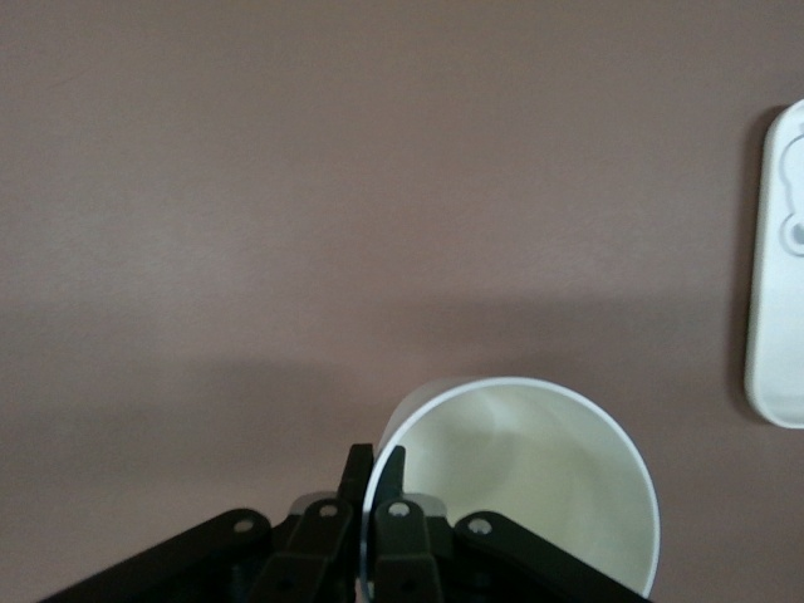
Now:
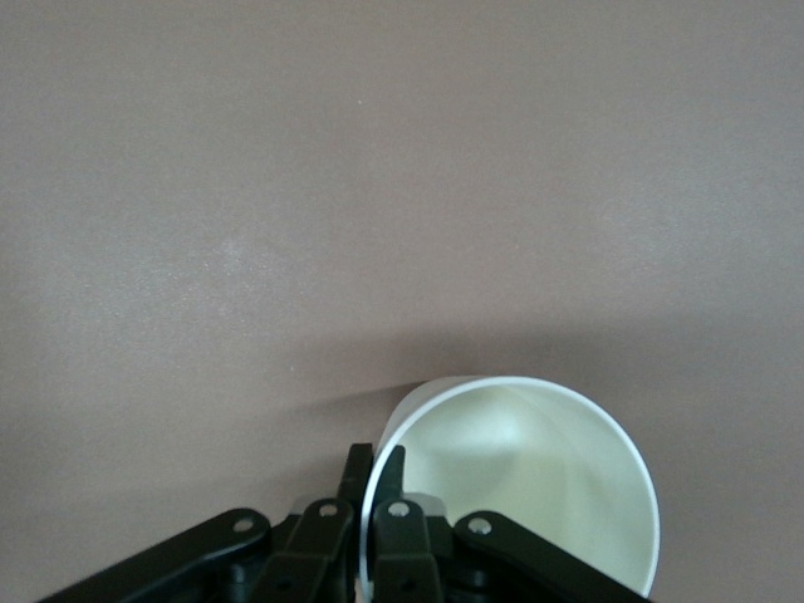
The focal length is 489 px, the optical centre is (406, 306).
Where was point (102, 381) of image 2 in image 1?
out of view
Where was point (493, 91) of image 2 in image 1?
[252, 338]
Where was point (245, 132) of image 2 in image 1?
[70, 352]
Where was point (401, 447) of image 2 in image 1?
on the gripper
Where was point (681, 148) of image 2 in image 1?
[386, 390]
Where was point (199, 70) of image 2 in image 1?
[40, 306]
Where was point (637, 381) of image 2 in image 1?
hidden
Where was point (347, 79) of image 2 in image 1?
[147, 321]
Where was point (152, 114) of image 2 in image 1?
[4, 334]
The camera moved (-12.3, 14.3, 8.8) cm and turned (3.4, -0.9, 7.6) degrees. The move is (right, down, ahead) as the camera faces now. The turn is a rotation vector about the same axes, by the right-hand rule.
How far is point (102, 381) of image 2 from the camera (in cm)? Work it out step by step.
Match in image 1: out of view, so can't triangulate
Depth ≈ 19.3 cm
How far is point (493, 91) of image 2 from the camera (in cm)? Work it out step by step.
Match in image 1: (252, 338)
Lens distortion: small
Without the rotation = (252, 338) rotated by (-3.4, 0.9, -7.6) degrees = (267, 387)
Disparity in y = 387 - 91 = 296 px
Pixels from centre = 387 - 306 = 81 px
Depth = (focal length · move down - pixels from centre · move ahead) / disparity = (489 · 14.3 - 81 · 8.8) / 296 = (6992.7 - 712.8) / 296 = 6279.9 / 296 = 21.2 cm
